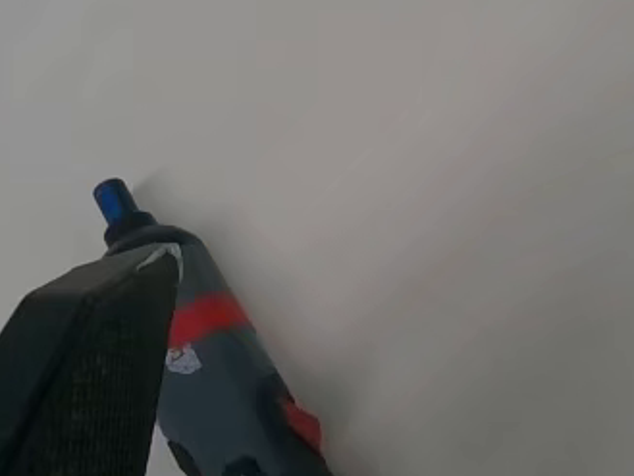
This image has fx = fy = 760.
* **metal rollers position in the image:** Can't see any metal rollers.
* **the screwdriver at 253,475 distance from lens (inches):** 6.7
